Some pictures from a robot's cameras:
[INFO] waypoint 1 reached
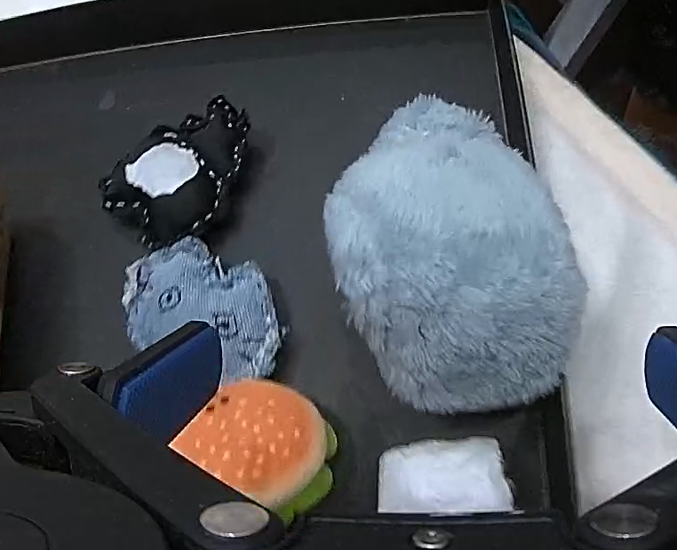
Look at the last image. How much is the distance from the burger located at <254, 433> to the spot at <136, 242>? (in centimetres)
10.7 cm
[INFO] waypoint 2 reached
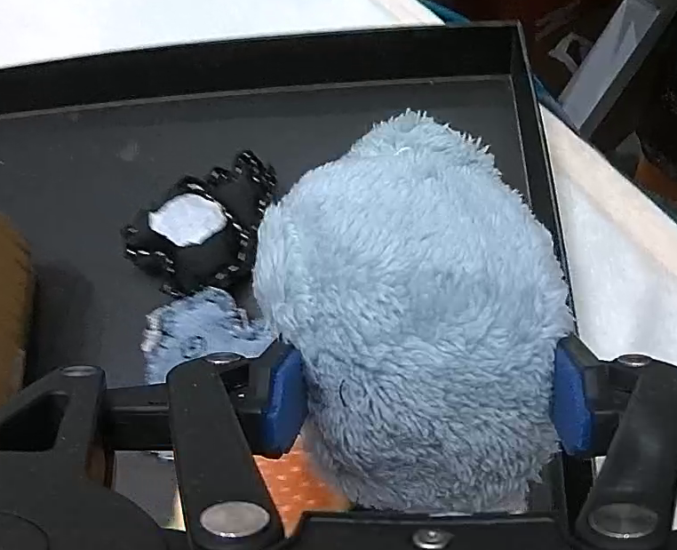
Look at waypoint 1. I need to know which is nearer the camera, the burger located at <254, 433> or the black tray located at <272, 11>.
the burger
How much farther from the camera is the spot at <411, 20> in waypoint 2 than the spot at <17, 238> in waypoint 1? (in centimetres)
4.2 cm
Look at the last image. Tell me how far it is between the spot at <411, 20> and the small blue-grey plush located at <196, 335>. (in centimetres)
19.6 cm
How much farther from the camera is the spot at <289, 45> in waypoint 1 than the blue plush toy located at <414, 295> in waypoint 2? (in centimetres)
17.9 cm
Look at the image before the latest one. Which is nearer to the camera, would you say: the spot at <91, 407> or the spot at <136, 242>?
the spot at <91, 407>
